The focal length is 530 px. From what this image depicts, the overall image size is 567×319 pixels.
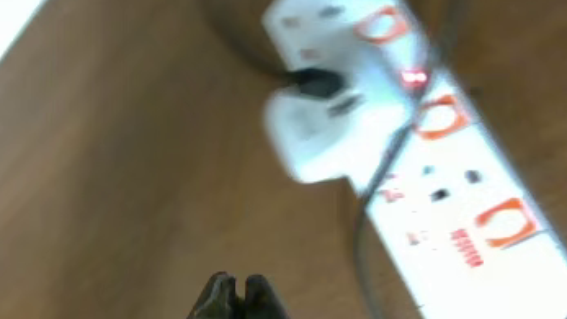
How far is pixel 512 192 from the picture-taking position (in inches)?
9.39

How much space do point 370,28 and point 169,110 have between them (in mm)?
176

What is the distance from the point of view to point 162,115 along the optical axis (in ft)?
1.270

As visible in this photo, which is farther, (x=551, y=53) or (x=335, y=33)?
(x=335, y=33)

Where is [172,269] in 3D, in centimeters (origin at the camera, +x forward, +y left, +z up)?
(38.3, 8.0, -7.7)

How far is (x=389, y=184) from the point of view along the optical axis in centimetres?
26.4

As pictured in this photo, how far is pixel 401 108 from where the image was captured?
237mm

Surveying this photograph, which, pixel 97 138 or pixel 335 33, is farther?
pixel 97 138

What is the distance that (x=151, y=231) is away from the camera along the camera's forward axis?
39.4cm

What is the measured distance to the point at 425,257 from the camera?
0.840 ft

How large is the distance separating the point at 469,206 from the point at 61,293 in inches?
14.13

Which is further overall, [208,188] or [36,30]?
[36,30]

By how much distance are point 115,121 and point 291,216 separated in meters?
0.178

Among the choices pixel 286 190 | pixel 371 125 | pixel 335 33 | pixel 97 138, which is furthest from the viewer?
pixel 97 138

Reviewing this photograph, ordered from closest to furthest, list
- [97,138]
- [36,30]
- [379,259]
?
[379,259] → [97,138] → [36,30]

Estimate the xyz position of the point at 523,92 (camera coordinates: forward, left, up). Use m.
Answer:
(0.256, -0.113, 0.032)

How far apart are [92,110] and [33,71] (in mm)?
100

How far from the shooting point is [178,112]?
0.377 metres

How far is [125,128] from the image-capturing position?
16.15 inches

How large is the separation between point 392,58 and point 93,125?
0.896 ft

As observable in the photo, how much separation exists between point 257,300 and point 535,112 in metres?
0.214

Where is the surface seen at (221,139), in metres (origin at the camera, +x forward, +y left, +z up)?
(0.356, 0.042, 0.014)

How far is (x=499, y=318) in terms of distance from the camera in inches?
9.47
